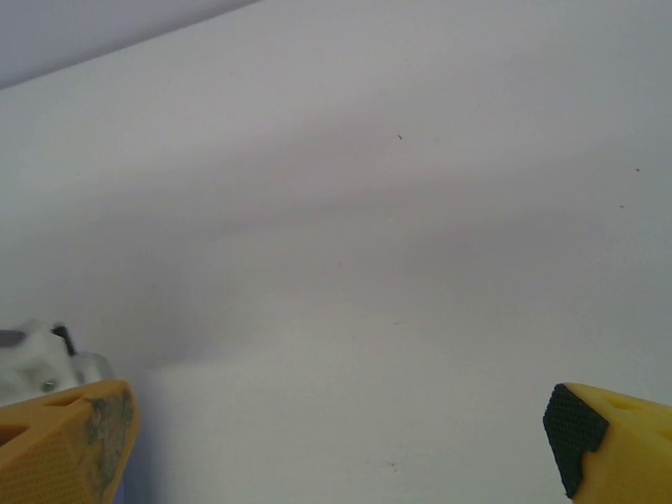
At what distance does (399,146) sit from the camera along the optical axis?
318 millimetres

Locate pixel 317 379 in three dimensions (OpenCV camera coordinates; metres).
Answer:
(-0.013, 0.082, 0.261)

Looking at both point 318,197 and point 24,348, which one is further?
point 318,197

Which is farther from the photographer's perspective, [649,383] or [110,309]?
[110,309]

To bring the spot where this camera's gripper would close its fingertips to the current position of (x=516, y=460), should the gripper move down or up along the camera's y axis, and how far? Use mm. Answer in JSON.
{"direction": "down", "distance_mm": 73}

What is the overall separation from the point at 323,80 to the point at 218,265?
19.3 cm

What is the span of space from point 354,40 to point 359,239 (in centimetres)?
21.2

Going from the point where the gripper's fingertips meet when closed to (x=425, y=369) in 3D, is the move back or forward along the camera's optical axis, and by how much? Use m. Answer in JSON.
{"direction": "forward", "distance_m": 0.150}

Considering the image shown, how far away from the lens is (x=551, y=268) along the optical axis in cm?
24.5

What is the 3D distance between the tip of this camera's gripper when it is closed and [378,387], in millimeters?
162

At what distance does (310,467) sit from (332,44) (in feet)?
1.182

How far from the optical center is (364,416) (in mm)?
243

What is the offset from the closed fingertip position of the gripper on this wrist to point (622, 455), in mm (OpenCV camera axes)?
(48, -1, -24)

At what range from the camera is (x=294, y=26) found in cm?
42.3

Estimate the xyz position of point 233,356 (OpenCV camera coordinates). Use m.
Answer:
(-0.073, 0.073, 0.286)

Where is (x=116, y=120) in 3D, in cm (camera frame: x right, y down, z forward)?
(-24.8, -14.6, 45.3)

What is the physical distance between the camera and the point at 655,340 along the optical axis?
21.3cm

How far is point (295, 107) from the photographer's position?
14.66 inches

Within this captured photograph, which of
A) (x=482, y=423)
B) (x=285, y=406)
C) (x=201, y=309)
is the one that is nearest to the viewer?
(x=482, y=423)

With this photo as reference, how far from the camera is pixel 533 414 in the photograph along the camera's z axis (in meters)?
0.217

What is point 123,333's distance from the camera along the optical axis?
32.5 cm

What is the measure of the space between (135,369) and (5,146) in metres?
0.394

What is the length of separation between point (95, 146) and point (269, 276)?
0.290 metres

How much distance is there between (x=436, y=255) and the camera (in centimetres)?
27.1

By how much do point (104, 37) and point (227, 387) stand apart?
48.9 centimetres

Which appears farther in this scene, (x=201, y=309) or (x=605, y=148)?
(x=201, y=309)

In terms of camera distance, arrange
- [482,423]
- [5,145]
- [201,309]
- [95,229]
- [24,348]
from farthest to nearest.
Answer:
[5,145], [95,229], [201,309], [482,423], [24,348]
